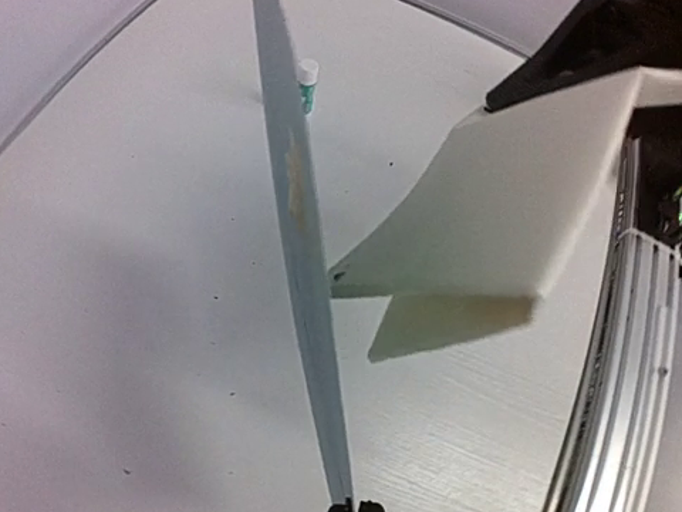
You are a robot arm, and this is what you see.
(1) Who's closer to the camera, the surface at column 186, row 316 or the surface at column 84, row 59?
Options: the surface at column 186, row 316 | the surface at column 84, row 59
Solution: the surface at column 186, row 316
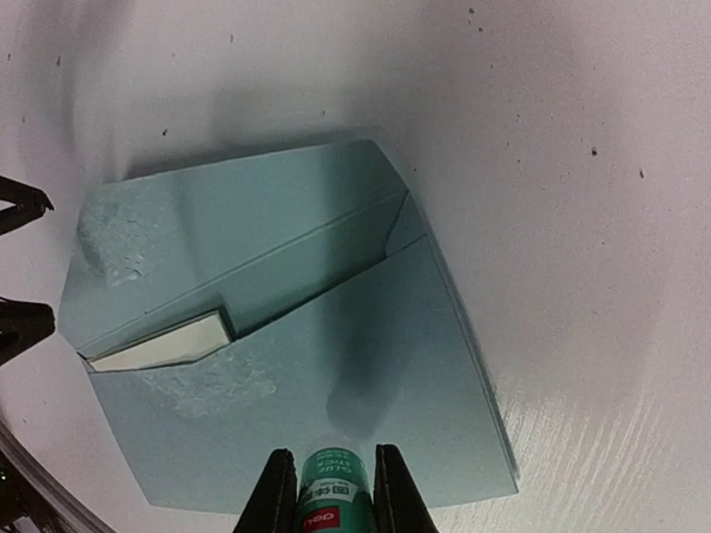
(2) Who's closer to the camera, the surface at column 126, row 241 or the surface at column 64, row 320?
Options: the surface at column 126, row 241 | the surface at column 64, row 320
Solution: the surface at column 126, row 241
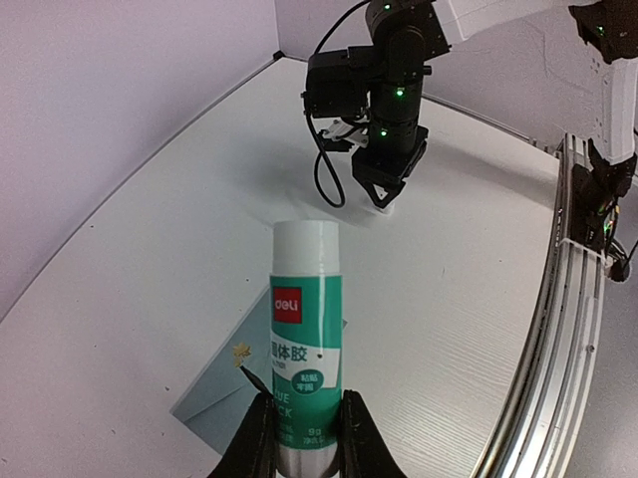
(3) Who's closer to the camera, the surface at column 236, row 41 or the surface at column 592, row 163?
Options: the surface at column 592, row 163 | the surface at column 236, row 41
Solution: the surface at column 592, row 163
